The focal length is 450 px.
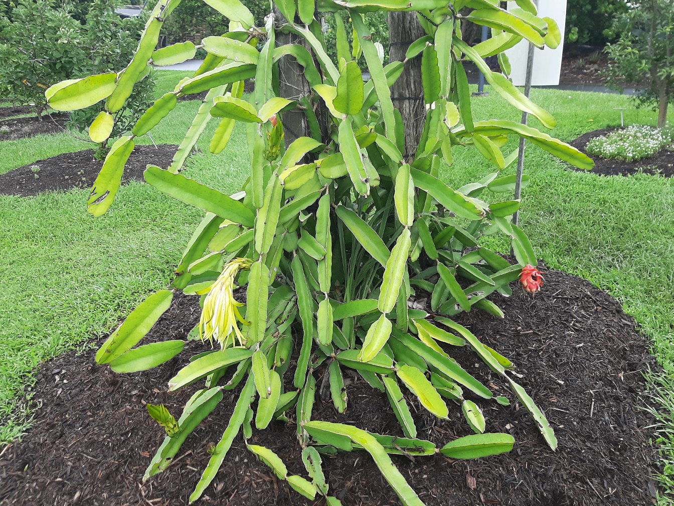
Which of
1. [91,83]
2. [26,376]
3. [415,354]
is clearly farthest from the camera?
[26,376]

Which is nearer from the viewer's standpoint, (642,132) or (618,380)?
(618,380)

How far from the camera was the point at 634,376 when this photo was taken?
5.97 feet

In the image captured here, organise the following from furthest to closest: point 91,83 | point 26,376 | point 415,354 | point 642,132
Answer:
point 642,132
point 26,376
point 415,354
point 91,83

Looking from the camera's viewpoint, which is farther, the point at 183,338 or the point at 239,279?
the point at 183,338

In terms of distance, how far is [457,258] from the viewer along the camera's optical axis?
6.54ft

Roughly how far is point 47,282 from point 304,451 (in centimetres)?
227

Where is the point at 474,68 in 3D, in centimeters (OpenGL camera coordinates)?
(379, 507, -1229)

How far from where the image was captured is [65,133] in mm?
6793

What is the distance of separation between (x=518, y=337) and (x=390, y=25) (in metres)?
1.42

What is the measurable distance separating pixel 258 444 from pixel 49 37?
16.6ft

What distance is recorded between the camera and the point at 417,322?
165 centimetres

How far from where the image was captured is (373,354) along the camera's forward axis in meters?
1.19

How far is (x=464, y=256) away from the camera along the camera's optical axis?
2.02m

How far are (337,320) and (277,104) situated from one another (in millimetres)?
790

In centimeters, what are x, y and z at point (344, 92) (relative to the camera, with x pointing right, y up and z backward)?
(2, 43, -120)

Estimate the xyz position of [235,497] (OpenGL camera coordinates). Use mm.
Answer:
(-310, -746, -1364)

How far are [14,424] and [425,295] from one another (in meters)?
1.75

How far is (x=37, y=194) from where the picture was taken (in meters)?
4.34

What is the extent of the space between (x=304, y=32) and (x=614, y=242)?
2.35 meters

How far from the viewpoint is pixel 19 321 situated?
2.42 meters

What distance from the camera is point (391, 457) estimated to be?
1.50m
